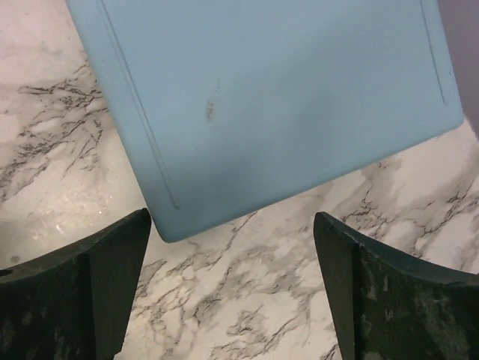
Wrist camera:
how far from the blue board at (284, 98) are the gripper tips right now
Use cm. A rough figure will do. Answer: 7 cm
